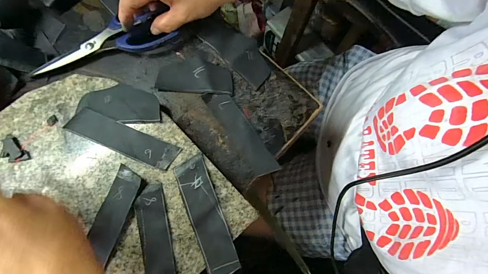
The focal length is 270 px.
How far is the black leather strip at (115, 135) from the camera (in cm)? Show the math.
Edges: (71, 118), (173, 161)
True size: about 11.8 cm
Apparent size = sqrt((173 - 71)^2 + (161 - 118)^2) = 111 px
Depth = focal length * true size / apparent size = 270 * 11.8 / 111 = 28.7 cm
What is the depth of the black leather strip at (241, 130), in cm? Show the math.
Edges: (212, 94), (268, 174)
True size: about 11.2 cm
Apparent size = sqrt((268 - 212)^2 + (174 - 94)^2) = 98 px
Depth = focal length * true size / apparent size = 270 * 11.2 / 98 = 30.9 cm
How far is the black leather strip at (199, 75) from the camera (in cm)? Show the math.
Edges: (157, 74), (232, 77)
True size: about 9.1 cm
Apparent size = sqrt((232 - 157)^2 + (77 - 74)^2) = 75 px
Depth = focal length * true size / apparent size = 270 * 9.1 / 75 = 32.8 cm
